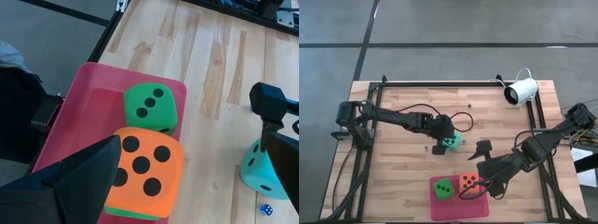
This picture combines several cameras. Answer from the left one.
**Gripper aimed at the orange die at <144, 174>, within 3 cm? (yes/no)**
no

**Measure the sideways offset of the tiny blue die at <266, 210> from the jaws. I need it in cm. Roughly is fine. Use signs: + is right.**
14

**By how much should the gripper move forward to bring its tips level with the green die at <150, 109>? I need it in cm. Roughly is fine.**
19

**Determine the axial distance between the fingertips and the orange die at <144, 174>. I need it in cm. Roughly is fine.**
6

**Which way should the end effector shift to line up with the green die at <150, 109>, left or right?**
left

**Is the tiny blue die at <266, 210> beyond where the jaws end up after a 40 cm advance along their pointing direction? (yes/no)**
no

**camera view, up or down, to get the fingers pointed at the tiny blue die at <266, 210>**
down

